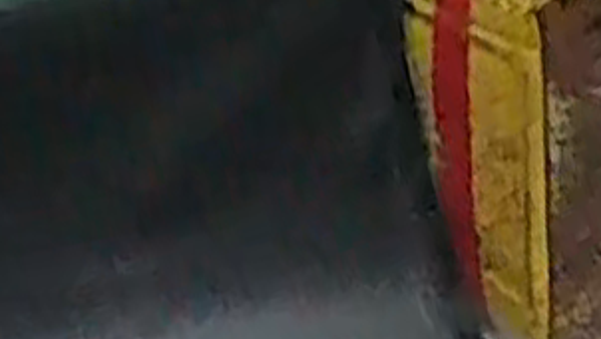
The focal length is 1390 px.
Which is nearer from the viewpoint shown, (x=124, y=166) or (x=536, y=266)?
(x=536, y=266)

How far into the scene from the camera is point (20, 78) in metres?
0.776

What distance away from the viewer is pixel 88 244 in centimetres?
89.6

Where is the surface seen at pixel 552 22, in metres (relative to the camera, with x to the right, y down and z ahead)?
(0.128, -0.075, 0.705)

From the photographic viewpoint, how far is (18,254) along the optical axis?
90.2cm

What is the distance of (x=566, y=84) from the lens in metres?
0.718

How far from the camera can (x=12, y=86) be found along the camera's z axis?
0.784 m

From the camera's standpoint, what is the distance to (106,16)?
774 mm

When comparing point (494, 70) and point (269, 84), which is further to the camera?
point (269, 84)

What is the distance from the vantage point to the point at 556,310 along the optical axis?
2.499ft

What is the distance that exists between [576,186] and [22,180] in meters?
0.337

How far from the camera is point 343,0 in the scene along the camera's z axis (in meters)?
0.904

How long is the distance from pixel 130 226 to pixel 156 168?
0.050m

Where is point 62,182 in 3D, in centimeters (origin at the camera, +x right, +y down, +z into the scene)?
(-14.6, 0.8, 85.2)

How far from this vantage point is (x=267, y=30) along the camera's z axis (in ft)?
2.869

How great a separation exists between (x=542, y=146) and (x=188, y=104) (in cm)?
23.5

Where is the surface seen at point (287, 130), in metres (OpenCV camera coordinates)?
(-0.009, -0.026, 0.925)

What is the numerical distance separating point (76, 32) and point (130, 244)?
19.2cm

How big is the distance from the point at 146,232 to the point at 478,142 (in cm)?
25.1

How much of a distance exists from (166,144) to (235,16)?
0.092 metres

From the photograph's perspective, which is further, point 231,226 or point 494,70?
point 231,226
